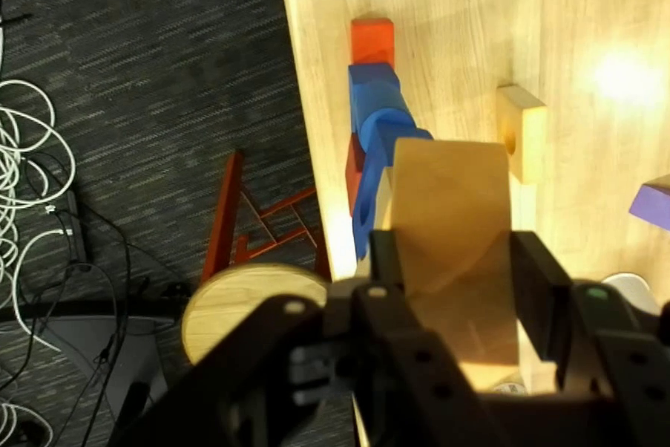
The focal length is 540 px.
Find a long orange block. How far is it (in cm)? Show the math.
Pixel: (372, 31)
Opposite edges: (352, 43), (394, 43)
Size in pixels = 394 - 352 = 42 px
True size ≈ 3.7 cm
Depth = focal length * true size / size in pixels = 540 * 3.7 / 42 = 47.6 cm
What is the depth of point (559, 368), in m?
0.133
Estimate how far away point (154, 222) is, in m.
1.627
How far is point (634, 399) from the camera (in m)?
0.085
